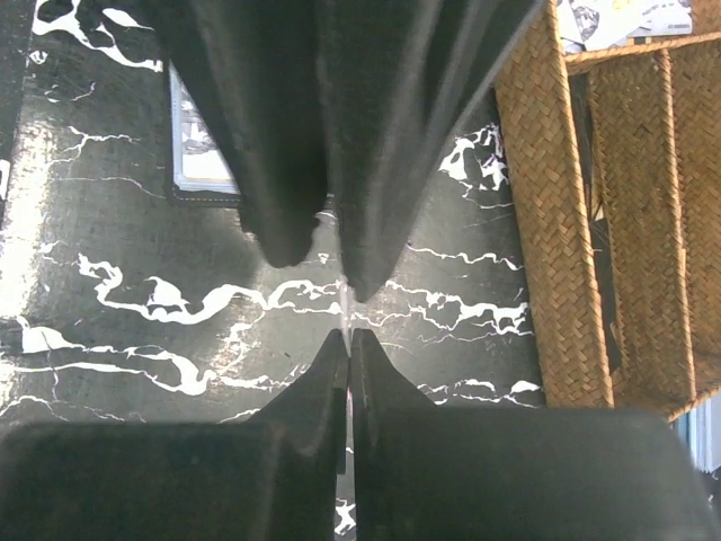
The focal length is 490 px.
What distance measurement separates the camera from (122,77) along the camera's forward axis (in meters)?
0.243

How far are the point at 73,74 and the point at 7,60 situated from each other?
0.028m

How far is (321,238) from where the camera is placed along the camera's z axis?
29.2 cm

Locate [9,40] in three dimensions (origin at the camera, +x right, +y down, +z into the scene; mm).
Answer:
(-164, -108, 226)

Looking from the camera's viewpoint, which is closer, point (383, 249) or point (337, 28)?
point (337, 28)

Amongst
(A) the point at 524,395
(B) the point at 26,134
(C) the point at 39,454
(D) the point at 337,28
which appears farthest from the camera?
(A) the point at 524,395

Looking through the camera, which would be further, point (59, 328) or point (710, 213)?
point (710, 213)

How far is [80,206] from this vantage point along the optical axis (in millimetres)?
241

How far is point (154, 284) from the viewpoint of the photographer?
0.258m

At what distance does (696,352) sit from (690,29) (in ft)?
0.875

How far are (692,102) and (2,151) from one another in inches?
17.84

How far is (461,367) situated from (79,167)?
0.858 ft

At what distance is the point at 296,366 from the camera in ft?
0.963

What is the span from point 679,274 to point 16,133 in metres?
0.399

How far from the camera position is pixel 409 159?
0.317 ft

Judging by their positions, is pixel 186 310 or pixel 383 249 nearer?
pixel 383 249

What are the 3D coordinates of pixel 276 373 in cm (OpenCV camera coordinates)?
(-5.0, 6.1, 28.9)

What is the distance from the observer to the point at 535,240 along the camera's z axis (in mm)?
324

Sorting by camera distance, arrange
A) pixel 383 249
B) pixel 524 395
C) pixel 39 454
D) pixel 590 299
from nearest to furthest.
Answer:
pixel 39 454
pixel 383 249
pixel 590 299
pixel 524 395

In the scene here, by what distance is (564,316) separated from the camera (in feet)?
1.060

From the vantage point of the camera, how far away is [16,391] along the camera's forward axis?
23.8 centimetres

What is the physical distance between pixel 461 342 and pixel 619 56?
0.676ft

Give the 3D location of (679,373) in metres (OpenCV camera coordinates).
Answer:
(0.231, 0.075, 0.351)
